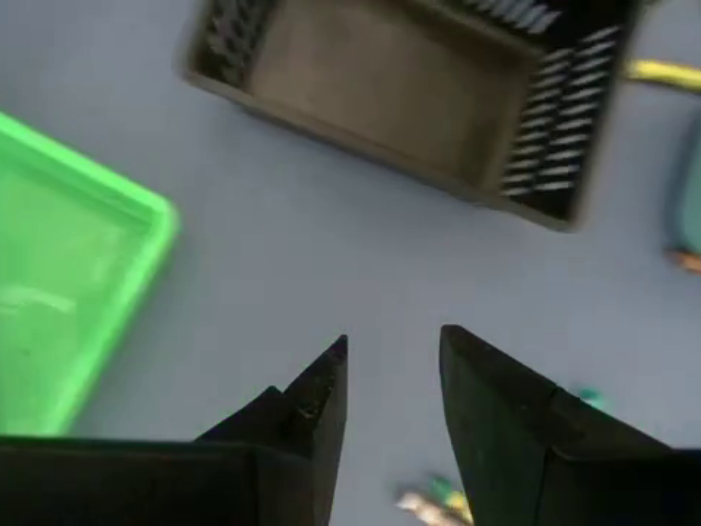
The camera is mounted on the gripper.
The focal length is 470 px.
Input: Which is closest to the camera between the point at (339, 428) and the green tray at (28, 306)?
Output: point at (339, 428)
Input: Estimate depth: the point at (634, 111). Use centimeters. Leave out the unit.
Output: 24.8
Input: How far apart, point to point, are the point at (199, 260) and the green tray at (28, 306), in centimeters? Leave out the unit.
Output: 7.1
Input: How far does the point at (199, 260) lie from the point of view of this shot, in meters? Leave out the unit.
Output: 0.205
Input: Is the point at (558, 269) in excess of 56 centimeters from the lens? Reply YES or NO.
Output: NO
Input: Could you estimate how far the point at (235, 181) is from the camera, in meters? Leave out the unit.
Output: 0.209
